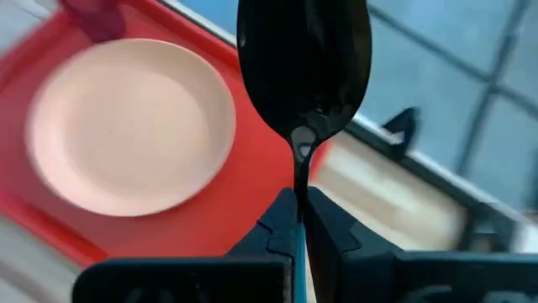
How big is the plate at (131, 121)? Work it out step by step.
Actual span ≈ 25.6 cm
Edges: (27, 127), (234, 127)
Apparent span = 234 - 27 = 207 px
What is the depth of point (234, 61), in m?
0.432
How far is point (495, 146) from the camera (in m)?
1.514
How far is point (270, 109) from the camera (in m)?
0.099
